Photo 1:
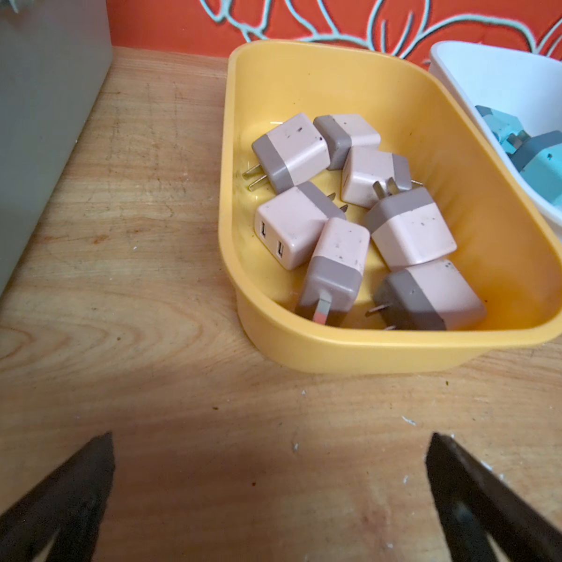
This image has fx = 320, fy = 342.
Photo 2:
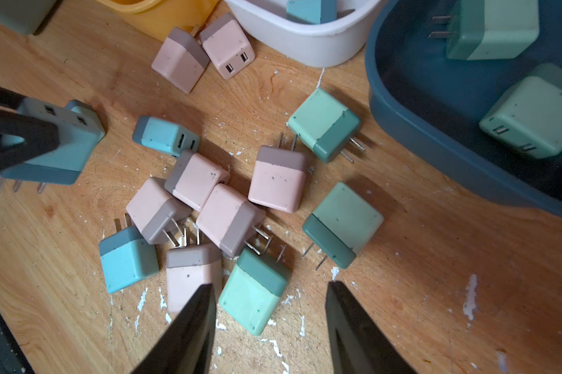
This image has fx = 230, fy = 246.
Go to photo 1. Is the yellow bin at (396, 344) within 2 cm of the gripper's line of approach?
No
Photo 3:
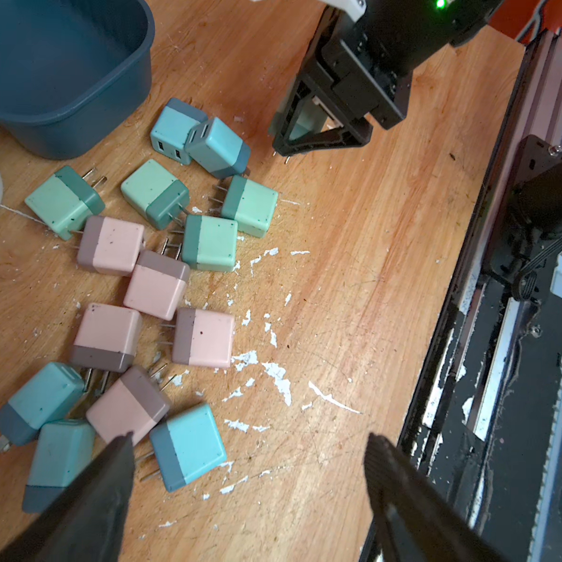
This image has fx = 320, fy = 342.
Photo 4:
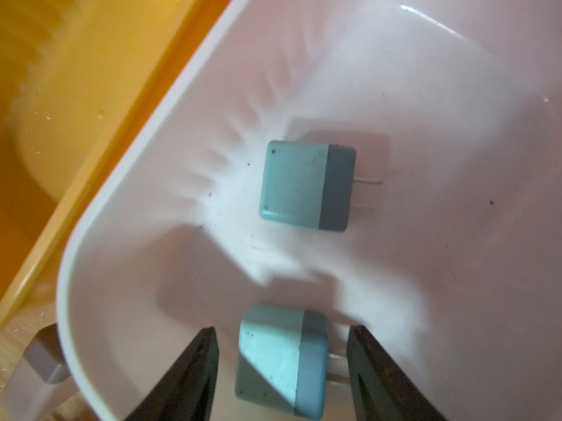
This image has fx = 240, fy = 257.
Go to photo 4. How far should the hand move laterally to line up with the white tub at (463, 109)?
I need to move sideways to line up with the white tub at (463, 109), and the move is 9.9 cm right.
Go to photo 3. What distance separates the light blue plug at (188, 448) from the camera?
The range from the camera to the light blue plug at (188, 448) is 22.0 cm.
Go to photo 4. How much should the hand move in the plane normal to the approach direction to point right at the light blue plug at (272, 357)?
For the TCP to aim directly at the light blue plug at (272, 357), the required in-plane correction is 0.5 cm left and 2.7 cm down.
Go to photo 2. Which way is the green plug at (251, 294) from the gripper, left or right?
Measured against the claw, the green plug at (251, 294) lies left.
